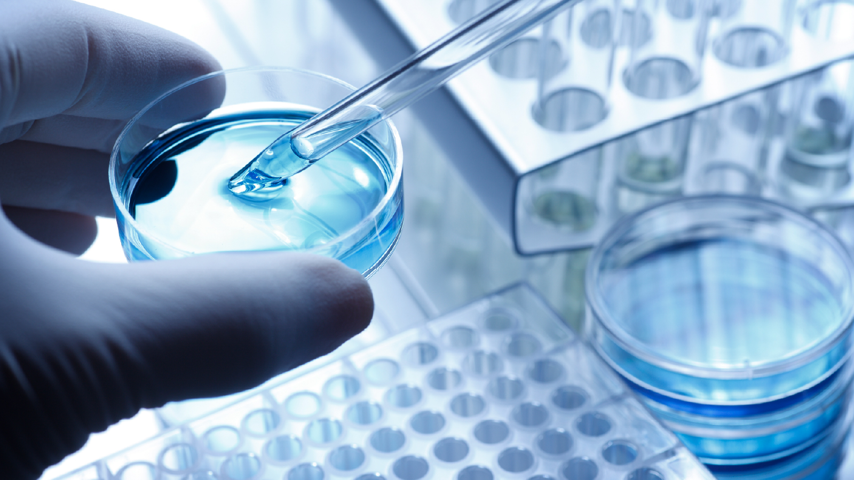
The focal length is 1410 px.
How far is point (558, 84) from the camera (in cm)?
36.2
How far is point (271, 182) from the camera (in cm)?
28.3
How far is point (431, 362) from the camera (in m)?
0.343
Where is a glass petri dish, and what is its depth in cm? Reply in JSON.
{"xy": [220, 146], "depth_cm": 29.8}
